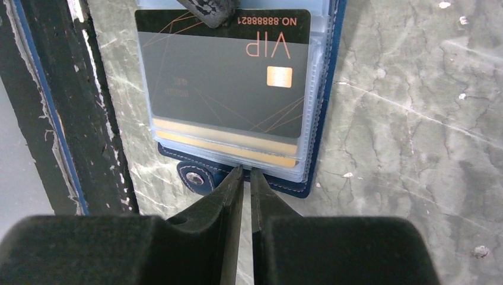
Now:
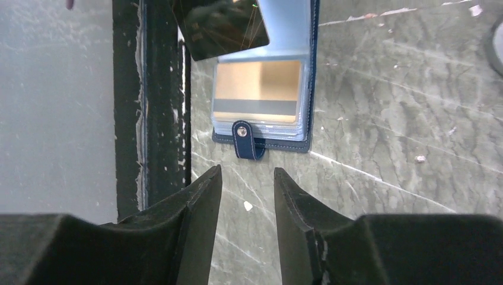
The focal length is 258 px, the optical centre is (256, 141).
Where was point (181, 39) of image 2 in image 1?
[78, 18]
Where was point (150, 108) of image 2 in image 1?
[66, 126]
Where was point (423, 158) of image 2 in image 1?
[487, 251]
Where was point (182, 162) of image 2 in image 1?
[127, 201]
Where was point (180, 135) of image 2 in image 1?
[115, 166]
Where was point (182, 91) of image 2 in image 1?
[102, 106]
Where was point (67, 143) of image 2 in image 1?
out of view
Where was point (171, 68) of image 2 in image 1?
[76, 67]
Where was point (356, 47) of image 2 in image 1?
[386, 51]
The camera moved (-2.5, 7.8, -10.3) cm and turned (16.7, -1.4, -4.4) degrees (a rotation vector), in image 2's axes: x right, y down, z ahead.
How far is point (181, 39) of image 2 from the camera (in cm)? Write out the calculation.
Match in image 1: (78, 18)
Lens distortion: small
Without the rotation = (78, 18) rotated by (-16.7, 1.4, 4.4) degrees = (109, 91)
Shift in x = 109 - 181 = -72 px
Pixels from centre = 109 - 256 = -147 px
Depth = (focal length · move right - pixels from centre · move ahead) / shift = (258 · (-2.5) - (-147) · (-10.3)) / (-72) = (-645 - 1514.1) / (-72) = -2159.1 / (-72) = 30.0 cm
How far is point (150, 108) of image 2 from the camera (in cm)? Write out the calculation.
Match in image 1: (66, 126)
Lens distortion: small
Without the rotation = (66, 126) rotated by (-16.7, 1.4, 4.4) degrees = (71, 187)
Shift in x = 71 - 150 = -79 px
Pixels from centre = 71 - 256 = -185 px
Depth = (focal length · move right - pixels from centre · move ahead) / shift = (258 · (-2.5) - (-185) · (-10.3)) / (-79) = (-645 - 1905.5) / (-79) = -2550.5 / (-79) = 32.3 cm
